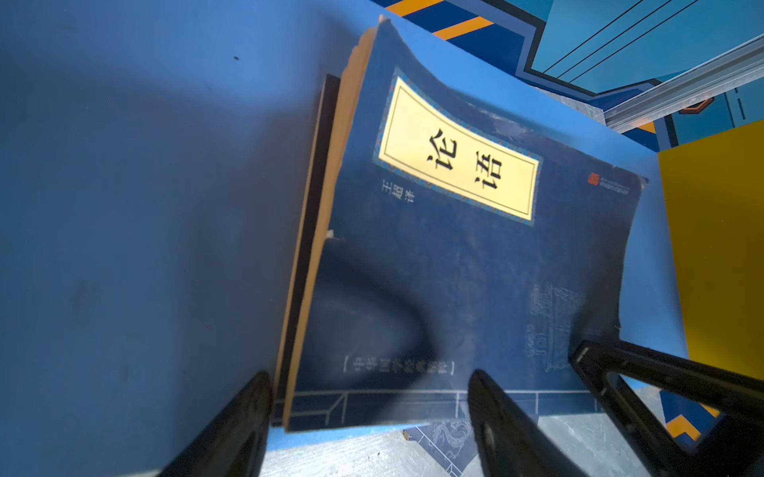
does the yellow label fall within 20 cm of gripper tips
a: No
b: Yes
b
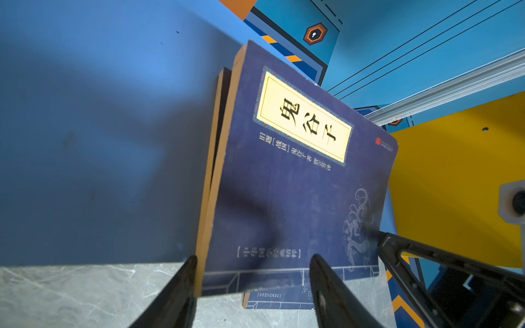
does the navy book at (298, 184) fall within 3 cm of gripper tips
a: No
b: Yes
a
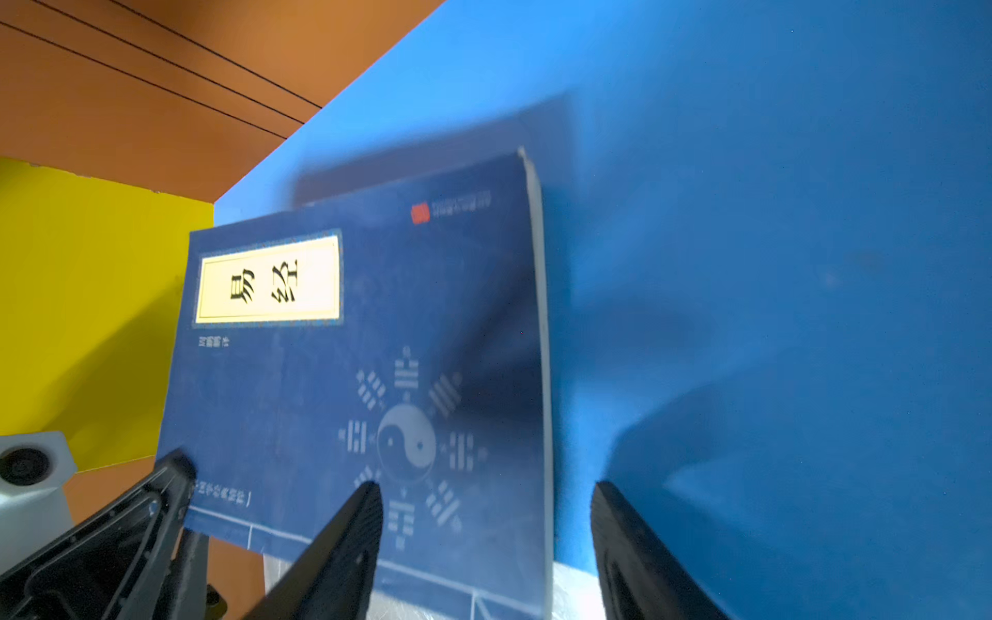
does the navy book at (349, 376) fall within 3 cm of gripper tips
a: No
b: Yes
a
